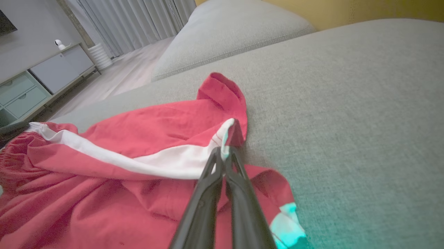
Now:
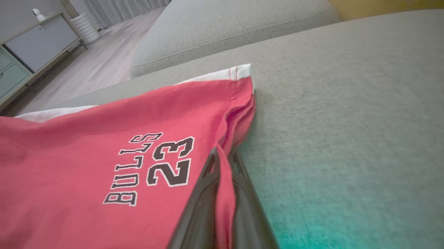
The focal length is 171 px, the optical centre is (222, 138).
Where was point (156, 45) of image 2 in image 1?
[173, 59]
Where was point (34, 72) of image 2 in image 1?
[53, 94]
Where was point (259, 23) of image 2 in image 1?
[254, 40]
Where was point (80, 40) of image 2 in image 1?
[95, 67]
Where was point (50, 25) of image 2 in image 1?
[70, 53]
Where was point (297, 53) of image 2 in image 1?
[278, 50]
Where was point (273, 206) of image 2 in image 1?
[259, 112]
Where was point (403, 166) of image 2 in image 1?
[329, 88]
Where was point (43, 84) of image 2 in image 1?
[60, 105]
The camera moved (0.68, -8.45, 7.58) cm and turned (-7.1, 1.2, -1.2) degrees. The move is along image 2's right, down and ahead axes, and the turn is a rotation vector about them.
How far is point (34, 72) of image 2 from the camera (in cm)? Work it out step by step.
In image 1: (53, 94)
Lens distortion: too large to triangulate
Depth by eye: about 165.9 cm
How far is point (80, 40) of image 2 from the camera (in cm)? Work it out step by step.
In image 1: (95, 67)
Lens distortion: too large to triangulate
Depth by eye: about 228.4 cm
